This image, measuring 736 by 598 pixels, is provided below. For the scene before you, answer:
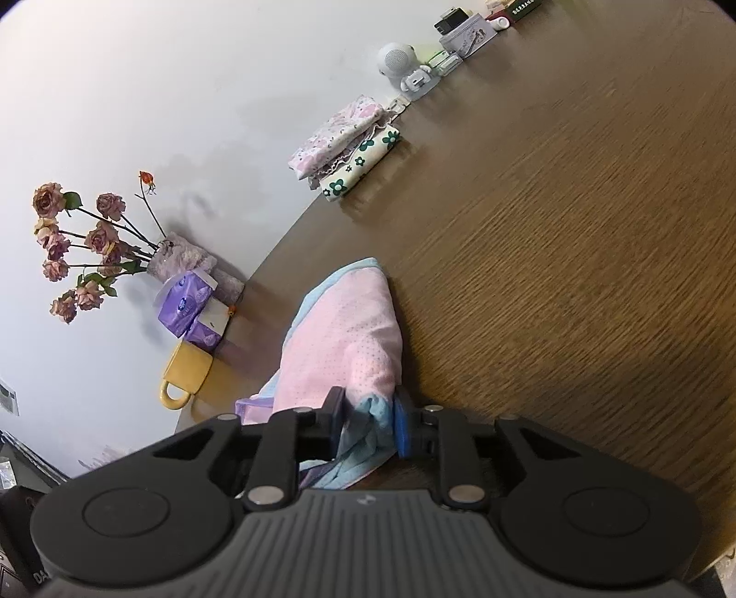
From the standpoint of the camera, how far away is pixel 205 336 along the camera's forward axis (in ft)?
2.18

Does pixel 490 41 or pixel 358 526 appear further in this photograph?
pixel 490 41

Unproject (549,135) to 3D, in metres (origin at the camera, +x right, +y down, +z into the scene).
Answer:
(0.127, -0.123, 0.193)

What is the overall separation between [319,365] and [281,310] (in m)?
0.28

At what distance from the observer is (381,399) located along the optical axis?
0.436 feet

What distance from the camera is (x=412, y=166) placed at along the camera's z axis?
0.37 meters

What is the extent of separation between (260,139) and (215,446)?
0.77 meters

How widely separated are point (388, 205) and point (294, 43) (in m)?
0.54

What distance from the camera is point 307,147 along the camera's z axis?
0.49 m

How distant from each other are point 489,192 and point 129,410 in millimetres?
1546

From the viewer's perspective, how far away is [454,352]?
163mm

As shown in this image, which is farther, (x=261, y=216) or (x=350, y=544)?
(x=261, y=216)

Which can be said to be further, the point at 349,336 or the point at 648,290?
the point at 349,336

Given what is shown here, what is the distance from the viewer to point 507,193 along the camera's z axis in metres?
0.20

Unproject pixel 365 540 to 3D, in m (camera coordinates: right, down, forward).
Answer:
(0.000, 0.036, 0.046)

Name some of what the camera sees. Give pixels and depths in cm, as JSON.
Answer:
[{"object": "flower vase", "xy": [184, 262], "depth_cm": 71.8}, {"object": "roll", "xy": [349, 340], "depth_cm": 16.8}]

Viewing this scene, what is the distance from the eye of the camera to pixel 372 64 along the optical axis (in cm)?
59.9

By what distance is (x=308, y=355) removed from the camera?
18.5 centimetres
